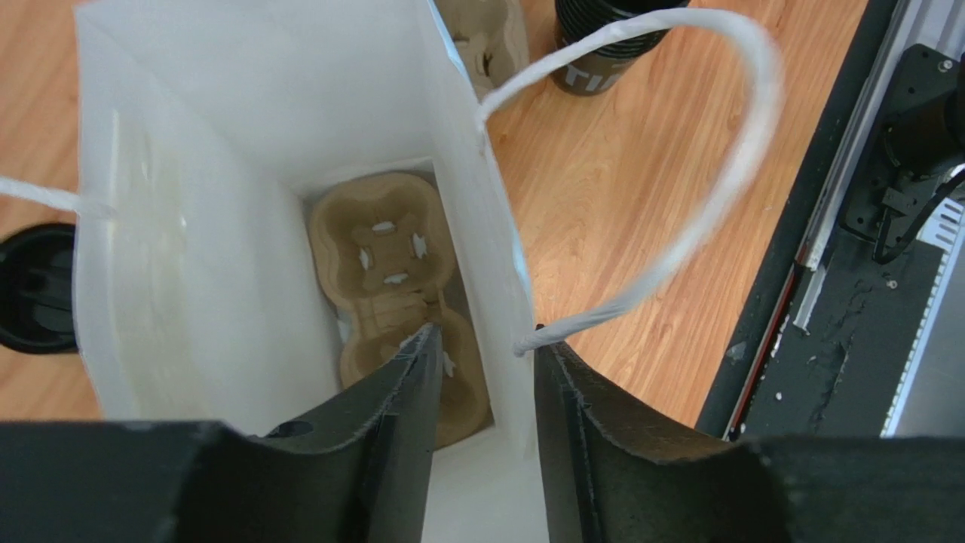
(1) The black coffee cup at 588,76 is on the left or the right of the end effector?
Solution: Right for the black coffee cup at 588,76.
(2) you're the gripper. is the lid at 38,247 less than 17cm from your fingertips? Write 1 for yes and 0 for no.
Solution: 0
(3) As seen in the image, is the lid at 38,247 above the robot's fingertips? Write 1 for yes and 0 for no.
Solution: 1.
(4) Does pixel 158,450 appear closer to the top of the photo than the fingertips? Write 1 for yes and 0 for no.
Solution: 0.
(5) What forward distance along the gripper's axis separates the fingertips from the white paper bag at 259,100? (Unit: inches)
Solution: Estimated 5.5in.
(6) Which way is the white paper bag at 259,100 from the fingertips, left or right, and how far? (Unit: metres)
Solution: Looks like 0.115m left.
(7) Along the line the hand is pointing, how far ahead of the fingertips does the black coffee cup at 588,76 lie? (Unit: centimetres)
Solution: Still 29.8cm.
